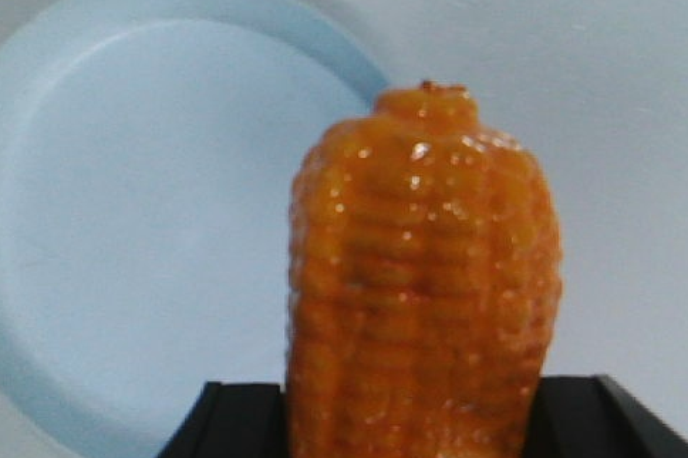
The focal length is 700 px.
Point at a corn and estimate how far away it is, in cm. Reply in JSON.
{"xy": [427, 285], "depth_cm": 9.7}
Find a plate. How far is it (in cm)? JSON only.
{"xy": [131, 140], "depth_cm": 26.5}
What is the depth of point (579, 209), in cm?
26.2
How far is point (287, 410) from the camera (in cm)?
10.5
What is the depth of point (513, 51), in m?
0.261
